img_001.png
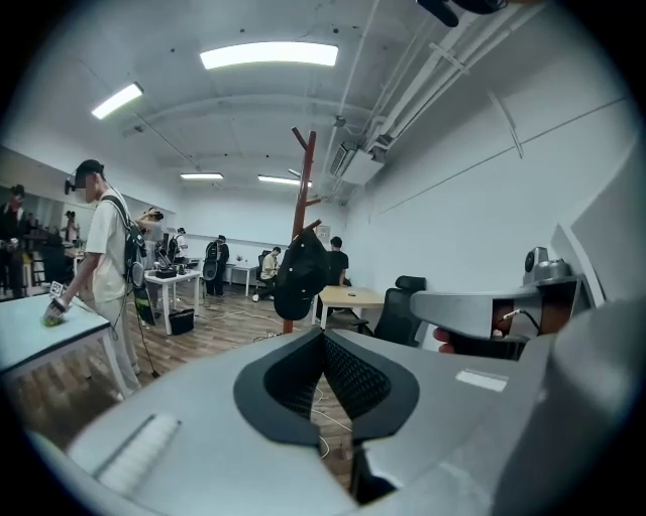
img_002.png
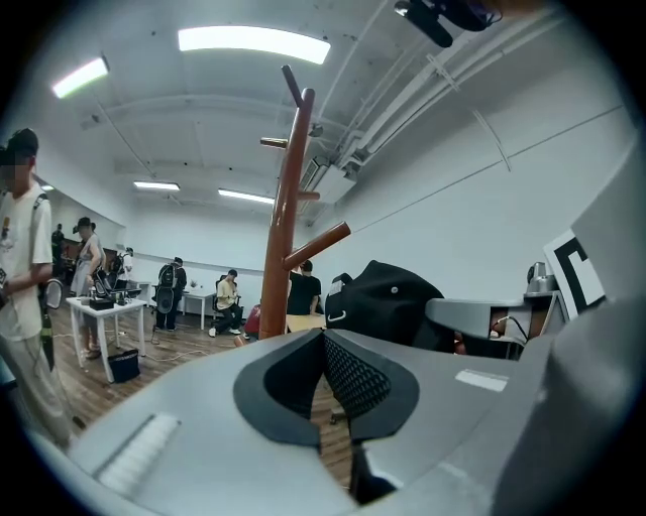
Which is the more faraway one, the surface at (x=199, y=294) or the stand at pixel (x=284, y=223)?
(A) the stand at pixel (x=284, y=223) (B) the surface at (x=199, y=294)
(B)
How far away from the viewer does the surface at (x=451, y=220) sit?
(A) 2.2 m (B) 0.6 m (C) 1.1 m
(C)
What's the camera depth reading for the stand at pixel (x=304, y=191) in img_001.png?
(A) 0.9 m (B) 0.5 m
(B)
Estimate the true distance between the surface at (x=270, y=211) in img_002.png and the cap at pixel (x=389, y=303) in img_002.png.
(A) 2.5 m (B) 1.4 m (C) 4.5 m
(C)
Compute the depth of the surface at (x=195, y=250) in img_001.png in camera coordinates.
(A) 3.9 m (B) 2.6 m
(A)
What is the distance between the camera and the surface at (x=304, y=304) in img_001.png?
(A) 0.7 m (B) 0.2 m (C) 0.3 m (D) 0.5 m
(D)
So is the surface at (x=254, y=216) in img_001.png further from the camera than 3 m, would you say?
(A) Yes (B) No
(A)
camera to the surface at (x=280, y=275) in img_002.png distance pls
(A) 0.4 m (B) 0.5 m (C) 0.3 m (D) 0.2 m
(D)
